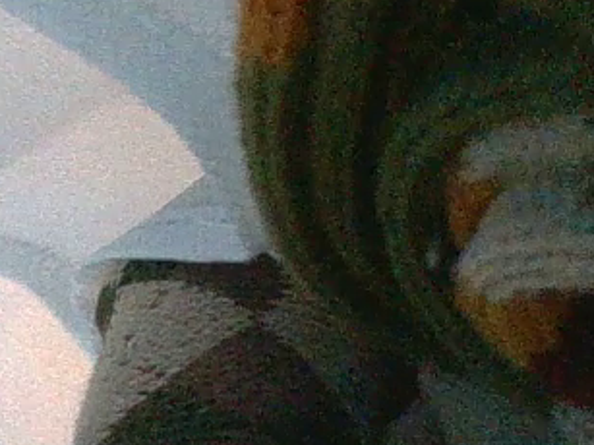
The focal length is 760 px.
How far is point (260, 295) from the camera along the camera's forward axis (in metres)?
0.076

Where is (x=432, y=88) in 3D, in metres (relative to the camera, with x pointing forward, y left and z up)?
(0.060, -0.010, 0.010)

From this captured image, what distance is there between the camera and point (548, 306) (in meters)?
0.057

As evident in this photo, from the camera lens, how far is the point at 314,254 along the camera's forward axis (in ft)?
0.225

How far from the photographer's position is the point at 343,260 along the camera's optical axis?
6.8 cm

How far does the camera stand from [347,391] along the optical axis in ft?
0.236

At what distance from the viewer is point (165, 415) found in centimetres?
6.6

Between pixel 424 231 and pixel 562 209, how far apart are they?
0.011 meters

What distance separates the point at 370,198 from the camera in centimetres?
6.6

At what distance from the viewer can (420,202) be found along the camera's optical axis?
0.062m

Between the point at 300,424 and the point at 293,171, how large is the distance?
2.3 centimetres

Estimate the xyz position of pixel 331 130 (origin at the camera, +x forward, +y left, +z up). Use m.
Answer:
(0.063, -0.003, 0.007)

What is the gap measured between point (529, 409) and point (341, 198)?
0.93 inches

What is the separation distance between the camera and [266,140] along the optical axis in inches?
2.50

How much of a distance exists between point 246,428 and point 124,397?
0.012 metres

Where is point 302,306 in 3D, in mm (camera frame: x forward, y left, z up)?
(75, -1, -8)

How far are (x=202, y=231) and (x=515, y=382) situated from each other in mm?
36
